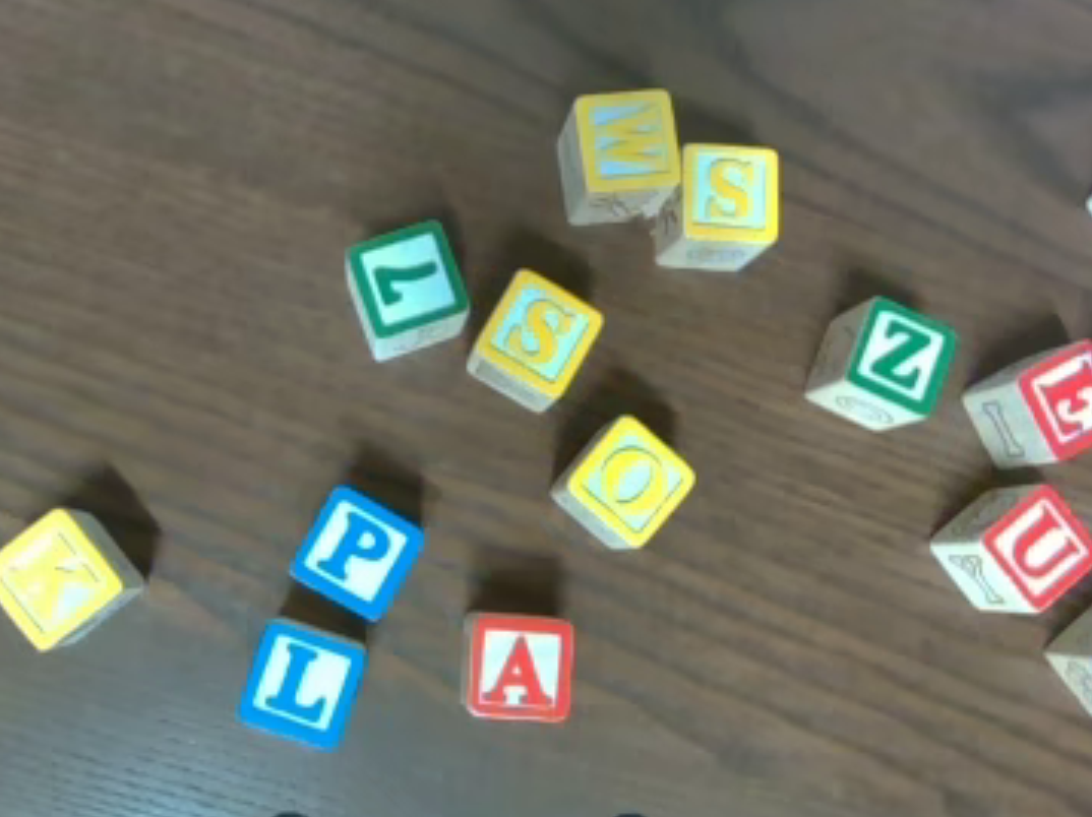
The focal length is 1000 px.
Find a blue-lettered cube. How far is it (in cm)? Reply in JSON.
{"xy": [364, 541], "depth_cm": 28.7}
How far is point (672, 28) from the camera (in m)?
0.334
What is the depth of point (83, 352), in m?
0.313
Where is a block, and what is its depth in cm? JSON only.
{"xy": [59, 577], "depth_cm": 28.0}
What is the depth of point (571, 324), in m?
0.295
